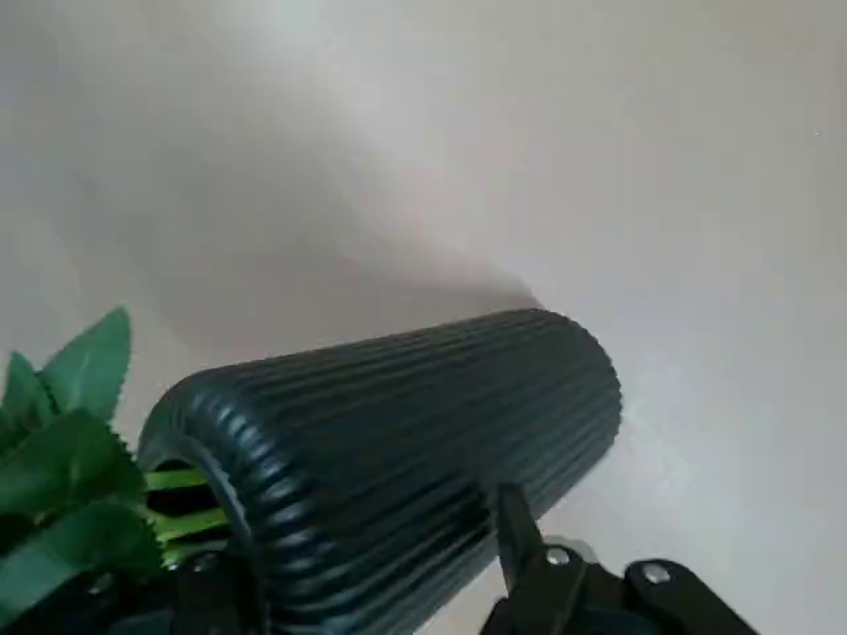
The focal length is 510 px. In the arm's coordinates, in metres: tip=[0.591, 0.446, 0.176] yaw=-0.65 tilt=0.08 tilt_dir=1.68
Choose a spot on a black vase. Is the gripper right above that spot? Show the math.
Black vase: pixel (424, 450)
Going straight down, the gripper lands at: (397, 499)
Offset right in the image: about 0.009 m
Offset up in the image: about 0.022 m
Image right, in the arm's axes = (cos(yaw), sin(yaw)) = (cos(-0.65), sin(-0.65)) = (0.796, -0.605)
Image up, in the arm's axes = (-sin(yaw), cos(yaw)) = (0.605, 0.796)
Move = offset right * image right + offset up * image up = 0.009 * (0.796, -0.605) + 0.022 * (0.605, 0.796) = (0.020, 0.012) m
Goal = tip + move = (0.591, 0.446) + (0.020, 0.012) = (0.611, 0.458) m
Length of the move = sqrt(0.020^2 + 0.012^2) = 0.023 m
Lined up (within 0.02 m)? 0.023 >= 0.02, so no
